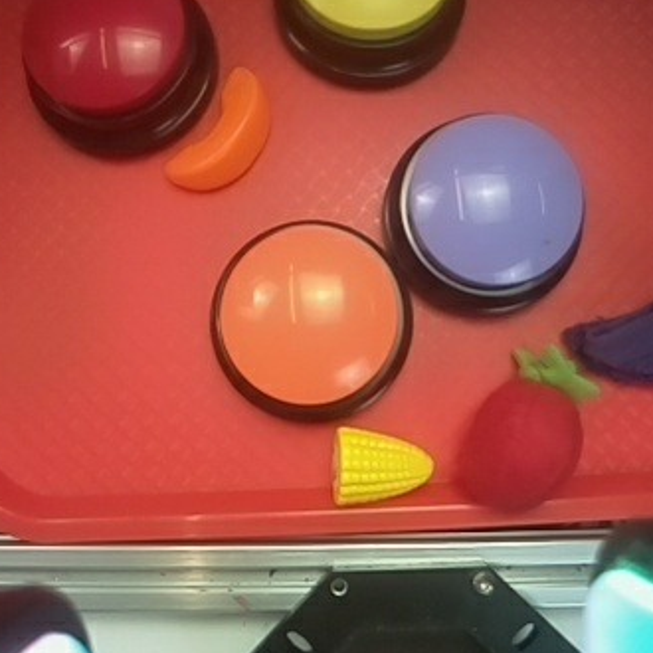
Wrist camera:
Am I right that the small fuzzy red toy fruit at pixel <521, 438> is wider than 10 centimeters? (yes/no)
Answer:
No.
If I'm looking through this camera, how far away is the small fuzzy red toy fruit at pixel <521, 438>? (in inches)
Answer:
10.1 inches.
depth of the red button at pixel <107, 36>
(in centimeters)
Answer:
26.0 centimeters.
